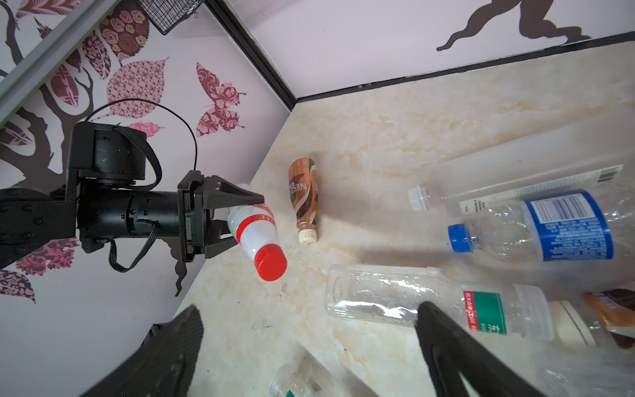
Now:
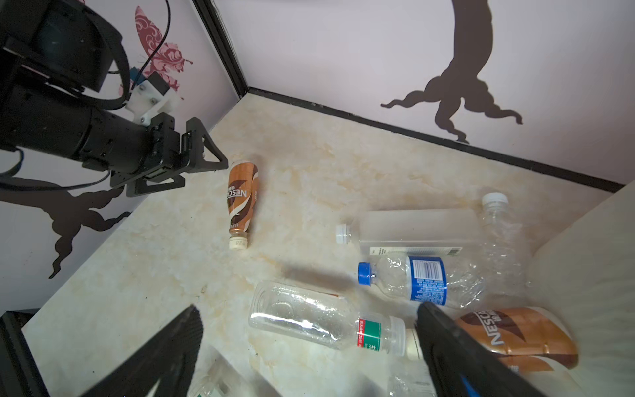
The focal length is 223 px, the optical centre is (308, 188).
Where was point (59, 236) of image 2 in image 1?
[176, 261]
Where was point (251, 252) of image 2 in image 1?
[321, 243]
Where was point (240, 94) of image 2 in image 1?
[290, 107]
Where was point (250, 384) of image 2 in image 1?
[342, 383]
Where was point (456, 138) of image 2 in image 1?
[565, 39]
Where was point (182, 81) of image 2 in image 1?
[240, 113]
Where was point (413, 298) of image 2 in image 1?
[547, 255]
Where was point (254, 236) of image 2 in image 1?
[323, 228]
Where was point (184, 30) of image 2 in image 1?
[234, 69]
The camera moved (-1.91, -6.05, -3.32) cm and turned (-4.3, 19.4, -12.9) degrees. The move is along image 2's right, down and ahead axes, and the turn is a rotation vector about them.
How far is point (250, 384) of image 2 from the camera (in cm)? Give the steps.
Same point in image 1: (342, 383)
Lens distortion: small, but non-square pixels can throw off triangulation
Depth by eye ≈ 31.5 cm
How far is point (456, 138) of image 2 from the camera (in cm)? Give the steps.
Same point in image 1: (565, 39)
Lens distortion: small, but non-square pixels can throw off triangulation
Depth by eye ≈ 47.2 cm
